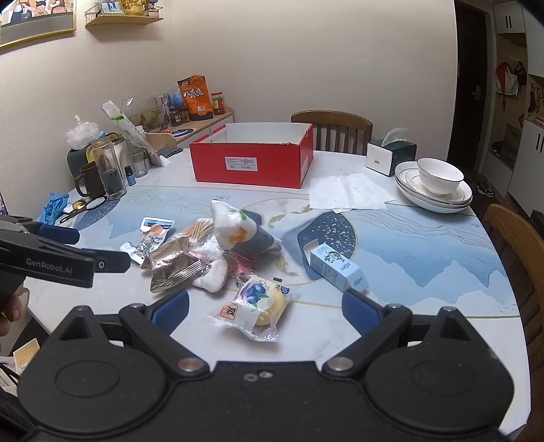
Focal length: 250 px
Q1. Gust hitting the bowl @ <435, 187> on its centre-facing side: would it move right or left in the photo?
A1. right

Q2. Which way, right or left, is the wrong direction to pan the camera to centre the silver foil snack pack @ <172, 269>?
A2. right

